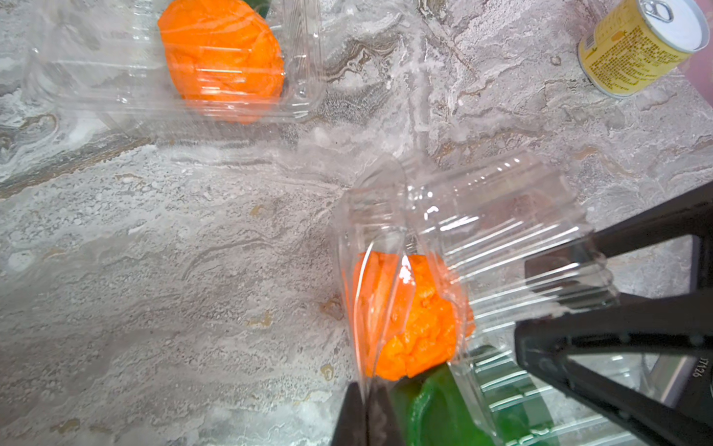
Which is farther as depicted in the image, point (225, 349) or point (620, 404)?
point (225, 349)

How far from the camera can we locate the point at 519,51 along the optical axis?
0.990 feet

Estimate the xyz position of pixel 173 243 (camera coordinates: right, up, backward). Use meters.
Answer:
(-0.106, -0.011, -0.198)

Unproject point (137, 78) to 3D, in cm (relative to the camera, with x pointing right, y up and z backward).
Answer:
(-14.2, 8.9, -21.6)

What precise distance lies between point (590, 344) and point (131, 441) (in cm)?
20.8

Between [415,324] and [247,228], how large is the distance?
11.8 centimetres

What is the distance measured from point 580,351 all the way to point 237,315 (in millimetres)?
168

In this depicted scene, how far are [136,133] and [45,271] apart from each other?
3.36 inches

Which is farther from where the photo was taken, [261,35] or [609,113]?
[609,113]

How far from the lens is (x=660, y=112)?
1.067 ft

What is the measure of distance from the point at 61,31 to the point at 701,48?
48.3 cm

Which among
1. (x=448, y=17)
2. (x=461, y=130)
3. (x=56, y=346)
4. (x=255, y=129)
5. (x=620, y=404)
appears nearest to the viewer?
(x=620, y=404)

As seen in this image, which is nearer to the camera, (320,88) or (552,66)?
(320,88)

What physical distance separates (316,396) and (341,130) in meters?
0.164

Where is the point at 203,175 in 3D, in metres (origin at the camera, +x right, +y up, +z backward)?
(-0.096, 0.029, -0.211)

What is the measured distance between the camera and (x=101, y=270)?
0.612ft

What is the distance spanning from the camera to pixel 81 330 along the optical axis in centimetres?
17.8

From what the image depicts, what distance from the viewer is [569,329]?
0.100m

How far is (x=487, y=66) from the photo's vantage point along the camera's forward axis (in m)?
0.288

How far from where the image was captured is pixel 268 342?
0.196m

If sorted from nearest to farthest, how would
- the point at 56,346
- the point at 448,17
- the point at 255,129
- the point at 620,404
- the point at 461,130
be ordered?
the point at 620,404 → the point at 56,346 → the point at 255,129 → the point at 461,130 → the point at 448,17

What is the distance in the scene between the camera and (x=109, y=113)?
207 millimetres

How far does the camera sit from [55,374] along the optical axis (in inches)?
6.75
